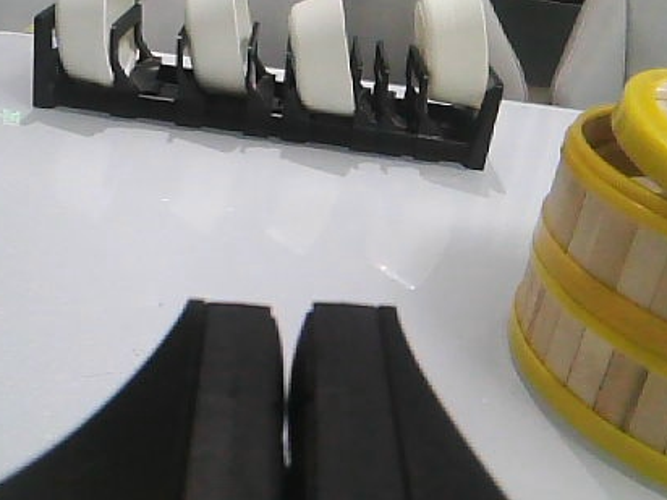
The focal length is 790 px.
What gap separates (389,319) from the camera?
112 millimetres

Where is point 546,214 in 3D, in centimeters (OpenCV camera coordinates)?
(11.7, -2.0, 44.4)

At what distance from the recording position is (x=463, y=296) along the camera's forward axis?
0.516 meters

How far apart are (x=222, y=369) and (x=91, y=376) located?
311mm

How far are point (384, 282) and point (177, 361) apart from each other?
0.419m

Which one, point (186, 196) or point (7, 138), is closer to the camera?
point (186, 196)

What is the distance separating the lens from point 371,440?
86mm

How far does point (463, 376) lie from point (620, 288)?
0.102 m

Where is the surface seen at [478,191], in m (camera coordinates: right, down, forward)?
(0.121, -0.049, 0.671)

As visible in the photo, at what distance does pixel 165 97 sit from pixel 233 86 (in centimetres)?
6.3

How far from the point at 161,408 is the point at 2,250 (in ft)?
1.382

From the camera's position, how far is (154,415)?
3.41 inches

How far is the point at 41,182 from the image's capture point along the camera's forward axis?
0.555 meters

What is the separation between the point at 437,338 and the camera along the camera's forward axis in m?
0.469

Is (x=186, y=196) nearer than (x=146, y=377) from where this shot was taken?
No

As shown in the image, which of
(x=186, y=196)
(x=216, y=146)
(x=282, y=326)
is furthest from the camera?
(x=216, y=146)

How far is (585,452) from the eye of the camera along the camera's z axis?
405mm

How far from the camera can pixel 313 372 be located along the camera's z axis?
3.85 inches

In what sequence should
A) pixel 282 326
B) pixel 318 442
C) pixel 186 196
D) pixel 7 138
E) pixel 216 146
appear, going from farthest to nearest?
pixel 216 146, pixel 7 138, pixel 186 196, pixel 282 326, pixel 318 442

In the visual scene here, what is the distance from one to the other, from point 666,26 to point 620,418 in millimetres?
833

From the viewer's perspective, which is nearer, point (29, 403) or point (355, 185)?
point (29, 403)

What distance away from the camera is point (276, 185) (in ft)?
2.020

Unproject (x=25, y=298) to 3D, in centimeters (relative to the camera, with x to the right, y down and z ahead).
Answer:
(-16.9, 2.7, 43.1)
